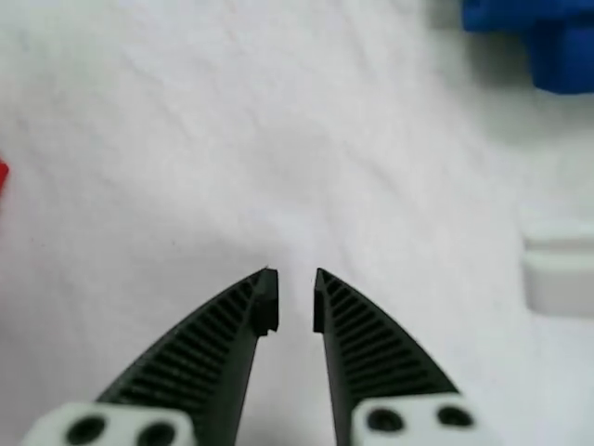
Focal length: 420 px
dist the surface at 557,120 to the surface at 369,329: 9.7 cm
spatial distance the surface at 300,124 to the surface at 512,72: 7.1 cm
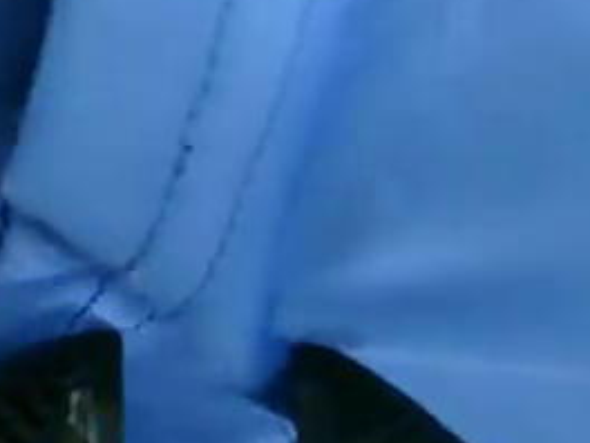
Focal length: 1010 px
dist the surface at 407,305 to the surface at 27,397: 4.5 cm
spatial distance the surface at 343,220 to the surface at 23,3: 4.2 cm
